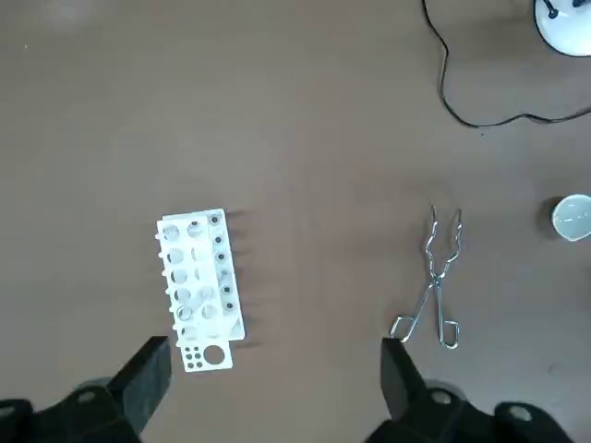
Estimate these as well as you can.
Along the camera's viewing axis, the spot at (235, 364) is 615 mm out.
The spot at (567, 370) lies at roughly 583 mm from the camera.
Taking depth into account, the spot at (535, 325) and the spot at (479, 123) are 337 mm apart.
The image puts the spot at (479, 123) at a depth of 533 mm.
